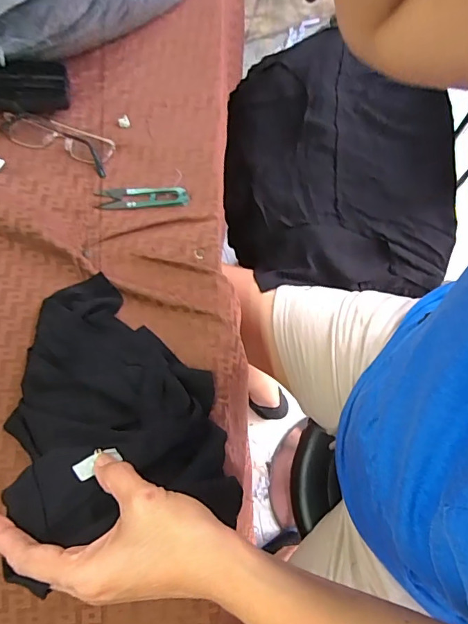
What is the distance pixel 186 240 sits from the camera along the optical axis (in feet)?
1.686

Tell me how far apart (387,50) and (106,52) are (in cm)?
41.8

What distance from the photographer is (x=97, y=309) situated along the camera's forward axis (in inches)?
18.75

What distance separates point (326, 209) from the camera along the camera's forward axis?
61.7cm

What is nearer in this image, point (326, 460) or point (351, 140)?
point (326, 460)

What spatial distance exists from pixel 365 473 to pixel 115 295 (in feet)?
1.042

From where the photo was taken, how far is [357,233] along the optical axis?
2.007 feet

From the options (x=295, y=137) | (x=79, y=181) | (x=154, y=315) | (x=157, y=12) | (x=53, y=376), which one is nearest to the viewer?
(x=53, y=376)

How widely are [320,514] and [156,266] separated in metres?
0.373

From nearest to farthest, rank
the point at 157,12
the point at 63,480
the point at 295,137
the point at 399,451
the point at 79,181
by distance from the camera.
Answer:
the point at 63,480 < the point at 399,451 < the point at 79,181 < the point at 157,12 < the point at 295,137

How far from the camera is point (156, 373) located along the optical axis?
0.427 meters

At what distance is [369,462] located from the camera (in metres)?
0.406

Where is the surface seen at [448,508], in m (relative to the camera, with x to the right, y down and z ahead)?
(0.133, 0.122, 0.242)

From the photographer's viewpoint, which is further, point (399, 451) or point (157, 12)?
point (157, 12)

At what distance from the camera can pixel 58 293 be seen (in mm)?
493

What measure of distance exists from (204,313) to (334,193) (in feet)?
0.916

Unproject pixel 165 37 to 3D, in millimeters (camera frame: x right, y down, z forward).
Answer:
(-76, -322, 617)

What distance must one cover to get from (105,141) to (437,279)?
0.453 m

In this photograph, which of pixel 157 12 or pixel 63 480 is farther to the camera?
pixel 157 12

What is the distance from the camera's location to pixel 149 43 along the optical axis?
0.614 meters

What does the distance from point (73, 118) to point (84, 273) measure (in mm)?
198

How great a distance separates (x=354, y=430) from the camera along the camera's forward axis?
448 mm

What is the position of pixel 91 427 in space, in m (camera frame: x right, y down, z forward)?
(-0.127, 0.108, 0.404)
